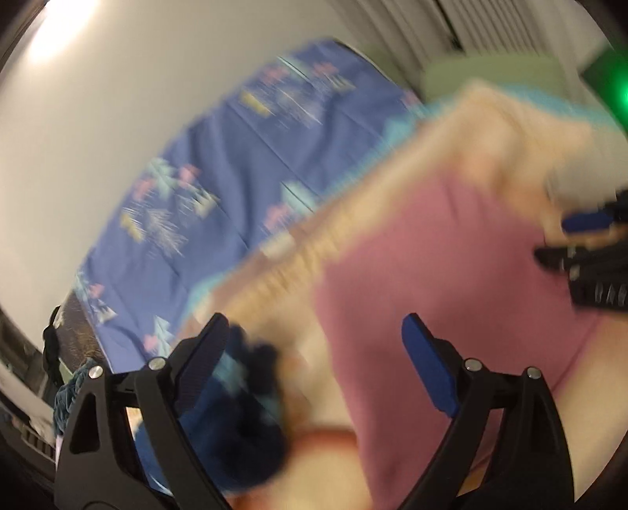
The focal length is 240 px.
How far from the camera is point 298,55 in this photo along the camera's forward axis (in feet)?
2.262

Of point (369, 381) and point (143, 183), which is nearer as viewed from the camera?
point (369, 381)

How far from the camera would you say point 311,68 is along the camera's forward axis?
27.21 inches

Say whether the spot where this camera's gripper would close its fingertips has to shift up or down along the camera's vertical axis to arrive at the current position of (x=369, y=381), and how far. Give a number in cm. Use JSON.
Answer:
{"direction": "down", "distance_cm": 5.7}

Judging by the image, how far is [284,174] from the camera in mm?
690

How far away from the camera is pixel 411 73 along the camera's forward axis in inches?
32.82

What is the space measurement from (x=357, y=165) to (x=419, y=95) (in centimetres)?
48.6

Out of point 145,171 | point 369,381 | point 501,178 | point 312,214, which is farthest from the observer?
point 145,171

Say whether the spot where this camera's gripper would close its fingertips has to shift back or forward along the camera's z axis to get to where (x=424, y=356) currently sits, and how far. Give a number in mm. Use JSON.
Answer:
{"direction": "back", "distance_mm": 45}

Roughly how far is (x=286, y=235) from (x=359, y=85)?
61.9 centimetres

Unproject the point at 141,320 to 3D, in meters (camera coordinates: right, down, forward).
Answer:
(-0.586, 0.244, 0.637)

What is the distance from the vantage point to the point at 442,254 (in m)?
0.208

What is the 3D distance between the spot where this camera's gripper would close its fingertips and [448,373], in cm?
8.1

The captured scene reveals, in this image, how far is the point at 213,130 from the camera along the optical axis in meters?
0.669

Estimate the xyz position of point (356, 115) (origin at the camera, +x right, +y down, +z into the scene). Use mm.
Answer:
(138, -428, 679)

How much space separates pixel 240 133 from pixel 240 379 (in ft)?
2.313

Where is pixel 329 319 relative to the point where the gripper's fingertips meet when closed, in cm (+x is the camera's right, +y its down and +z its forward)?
(1.5, 3.1, 8.7)

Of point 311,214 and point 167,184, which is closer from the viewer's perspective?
point 311,214

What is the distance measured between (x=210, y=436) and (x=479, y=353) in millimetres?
205

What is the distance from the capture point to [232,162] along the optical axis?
2.222ft

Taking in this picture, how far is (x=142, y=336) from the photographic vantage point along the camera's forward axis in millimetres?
628

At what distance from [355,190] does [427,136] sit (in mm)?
167

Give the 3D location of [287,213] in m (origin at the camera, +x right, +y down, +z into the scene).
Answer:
(-0.074, -0.100, 0.672)

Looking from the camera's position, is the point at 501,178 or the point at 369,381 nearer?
the point at 369,381

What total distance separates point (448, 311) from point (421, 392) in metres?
0.067

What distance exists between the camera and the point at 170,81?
0.649 m

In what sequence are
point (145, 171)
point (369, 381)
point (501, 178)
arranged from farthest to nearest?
point (145, 171), point (501, 178), point (369, 381)
